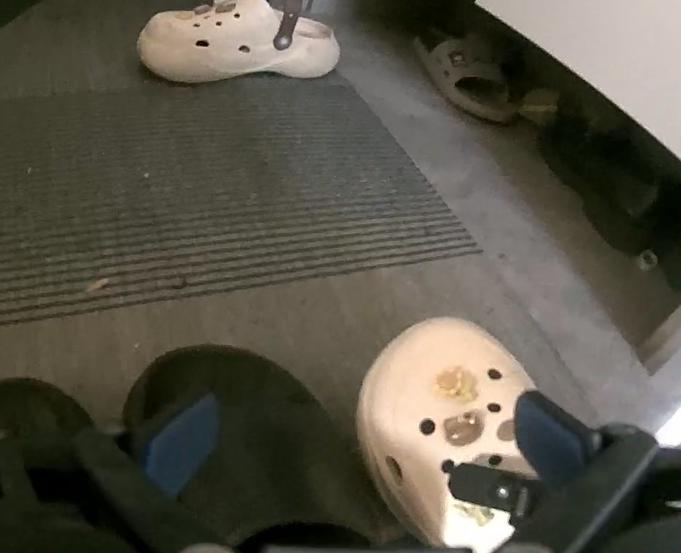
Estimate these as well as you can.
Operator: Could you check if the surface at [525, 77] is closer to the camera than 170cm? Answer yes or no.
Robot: yes
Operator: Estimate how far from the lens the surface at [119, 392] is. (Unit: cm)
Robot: 30.8cm
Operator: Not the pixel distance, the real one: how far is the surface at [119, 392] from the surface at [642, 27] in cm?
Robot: 50.1cm
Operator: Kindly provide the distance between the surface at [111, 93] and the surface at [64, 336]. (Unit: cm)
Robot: 30.4cm
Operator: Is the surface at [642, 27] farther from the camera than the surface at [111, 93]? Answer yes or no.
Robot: no
